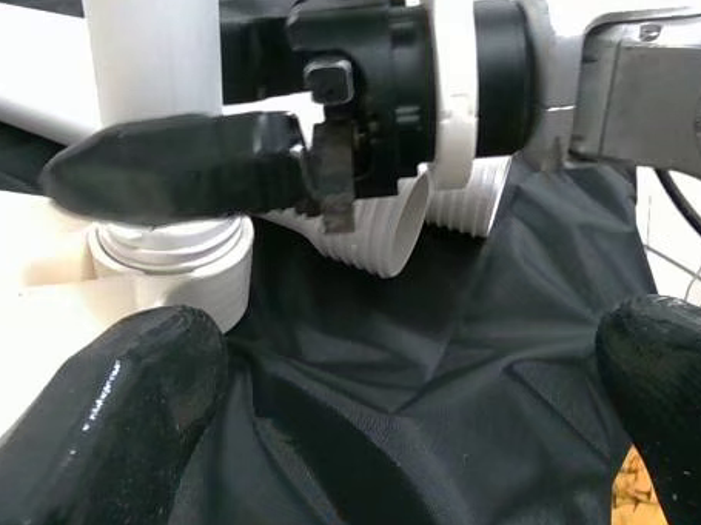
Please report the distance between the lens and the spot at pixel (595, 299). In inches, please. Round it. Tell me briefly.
Roughly 10 inches from the viewpoint.
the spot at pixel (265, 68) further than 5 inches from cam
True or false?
True
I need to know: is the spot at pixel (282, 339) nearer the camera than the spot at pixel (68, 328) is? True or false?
False
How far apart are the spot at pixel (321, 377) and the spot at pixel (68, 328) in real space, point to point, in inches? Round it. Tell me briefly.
roughly 3 inches
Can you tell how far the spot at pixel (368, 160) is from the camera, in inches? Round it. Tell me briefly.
Looks like 7 inches.
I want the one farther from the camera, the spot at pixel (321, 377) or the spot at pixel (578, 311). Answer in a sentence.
That would be the spot at pixel (578, 311).
